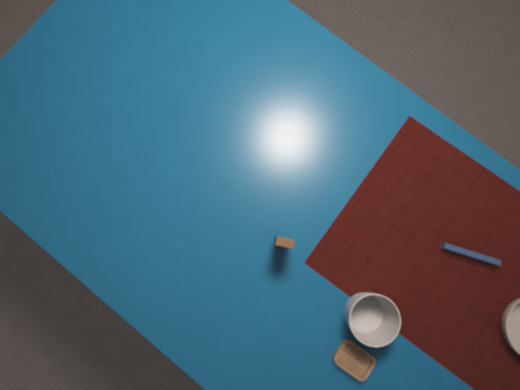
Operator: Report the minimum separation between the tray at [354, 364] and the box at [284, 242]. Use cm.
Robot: 20.7 centimeters
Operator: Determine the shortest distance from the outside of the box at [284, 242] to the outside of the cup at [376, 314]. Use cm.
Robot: 14.8 centimeters
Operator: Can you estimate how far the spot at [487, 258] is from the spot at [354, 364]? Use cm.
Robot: 33.3 centimeters
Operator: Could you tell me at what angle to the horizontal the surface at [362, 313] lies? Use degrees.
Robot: 0 degrees
